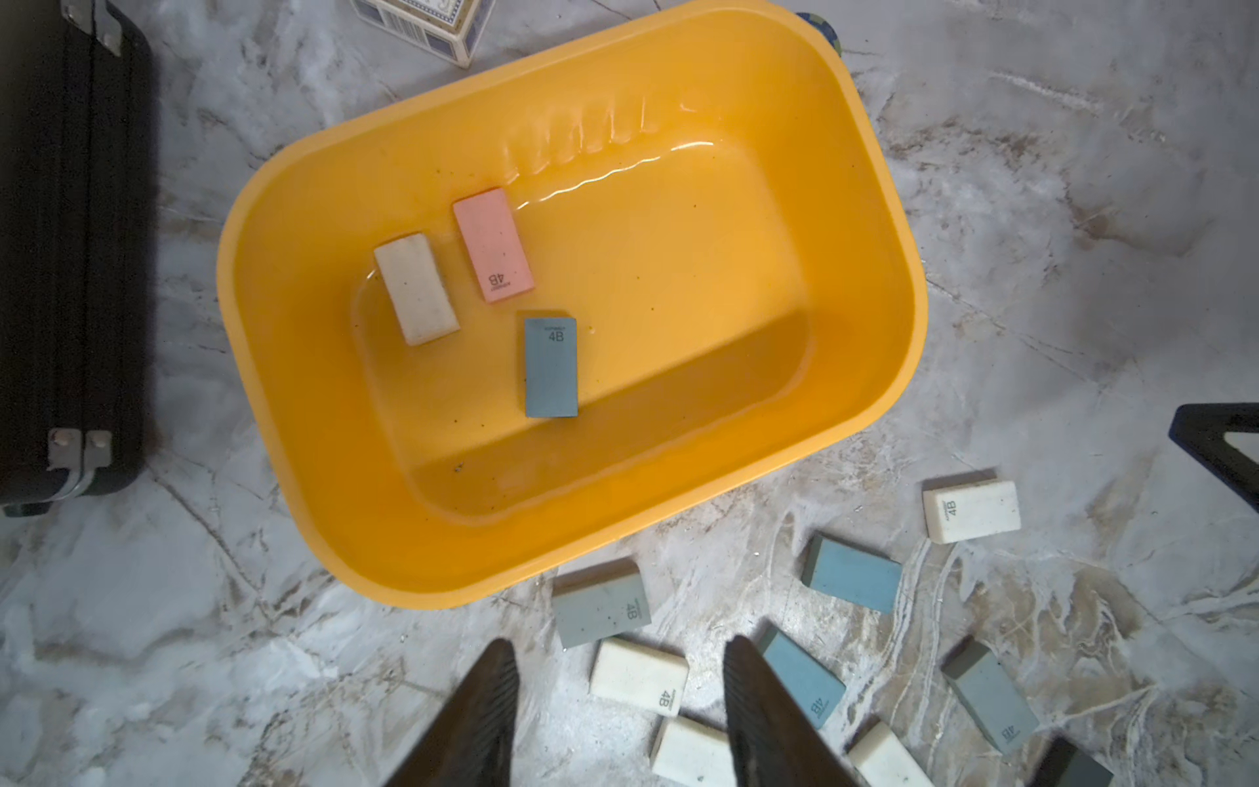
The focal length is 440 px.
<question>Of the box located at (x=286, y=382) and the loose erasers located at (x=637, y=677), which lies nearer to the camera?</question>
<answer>the box</answer>
